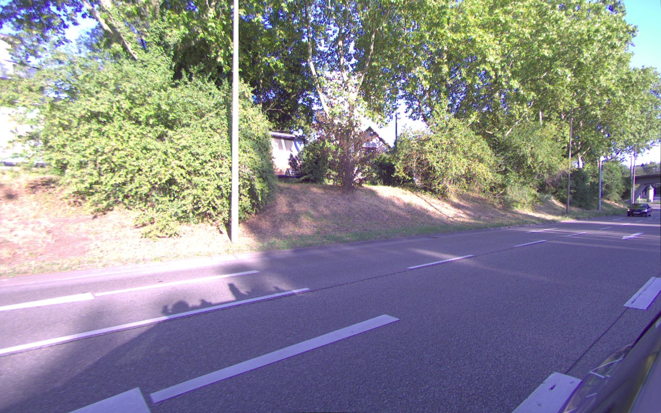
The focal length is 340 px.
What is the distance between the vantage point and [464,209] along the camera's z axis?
23725 mm

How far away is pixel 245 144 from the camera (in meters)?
11.4

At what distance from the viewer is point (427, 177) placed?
2725cm

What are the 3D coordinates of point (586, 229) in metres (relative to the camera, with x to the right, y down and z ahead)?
(13.50, 1.35, 17.73)

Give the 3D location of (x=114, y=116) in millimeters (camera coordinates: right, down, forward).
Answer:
(-6230, -2429, 10072)

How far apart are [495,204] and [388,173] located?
9136 millimetres

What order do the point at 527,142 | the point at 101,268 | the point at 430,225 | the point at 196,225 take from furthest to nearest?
1. the point at 527,142
2. the point at 430,225
3. the point at 196,225
4. the point at 101,268

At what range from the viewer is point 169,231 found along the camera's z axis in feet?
33.8

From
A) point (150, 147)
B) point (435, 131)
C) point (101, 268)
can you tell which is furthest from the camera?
point (435, 131)

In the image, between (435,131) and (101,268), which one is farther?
(435,131)

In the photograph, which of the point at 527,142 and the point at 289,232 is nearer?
the point at 289,232

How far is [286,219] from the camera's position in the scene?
14.4m

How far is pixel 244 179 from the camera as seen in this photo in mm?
12586

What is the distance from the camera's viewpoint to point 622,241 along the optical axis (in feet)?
41.6

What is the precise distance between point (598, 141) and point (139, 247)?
4987 centimetres

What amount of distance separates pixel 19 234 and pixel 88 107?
12.1 feet

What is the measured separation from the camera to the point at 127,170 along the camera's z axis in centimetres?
991

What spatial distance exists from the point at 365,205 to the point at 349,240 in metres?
6.83

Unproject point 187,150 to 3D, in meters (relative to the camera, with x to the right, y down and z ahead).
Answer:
(-4.22, -1.52, 10.42)

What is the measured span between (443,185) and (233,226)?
60.2ft

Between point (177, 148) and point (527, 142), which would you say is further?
point (527, 142)

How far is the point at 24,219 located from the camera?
9.60m

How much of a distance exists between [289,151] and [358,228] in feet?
34.9
